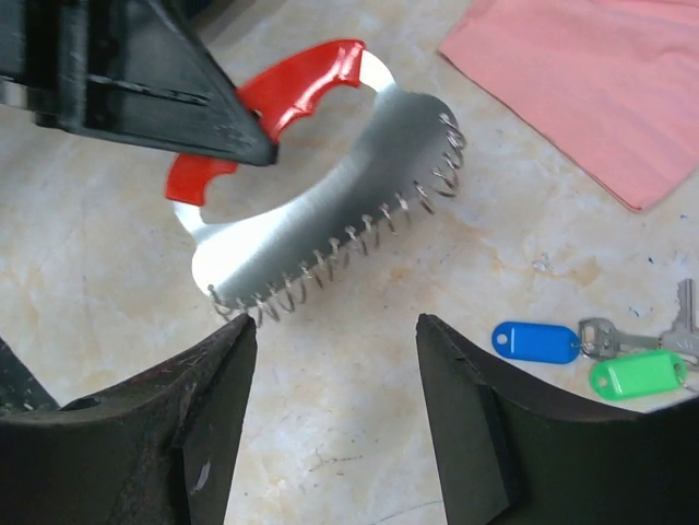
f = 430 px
Input: If the green key at (659,371) were slid right in the camera's view with the gripper held still, would the two get closer?
Output: no
Input: Which side of the frame, right or left, would you cut away to lose the green key at (659,371) while keeping the blue key at (525,341)?
Output: right
Input: From the camera's view, which side of the bare metal key at (680,339) should you push, right or left, to slide it toward the blue key at (525,341)?
Output: right
Input: Would the horizontal pixel coordinate of the centre be larger than that of the bare metal key at (680,339)?
Output: no
